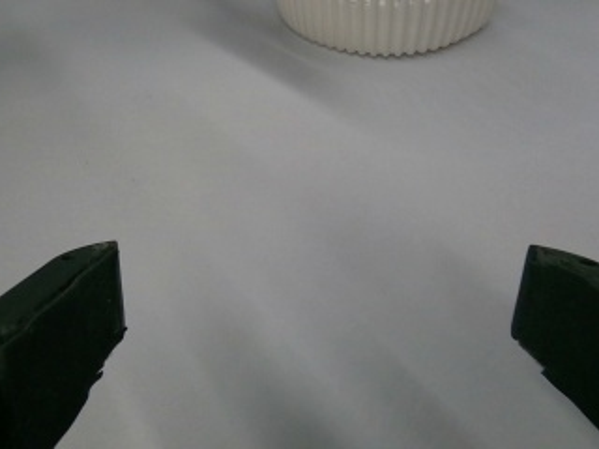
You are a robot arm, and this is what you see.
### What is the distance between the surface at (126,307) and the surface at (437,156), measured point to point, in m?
0.148

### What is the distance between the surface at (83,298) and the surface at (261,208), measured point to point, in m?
0.111

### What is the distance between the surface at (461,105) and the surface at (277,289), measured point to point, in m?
0.136

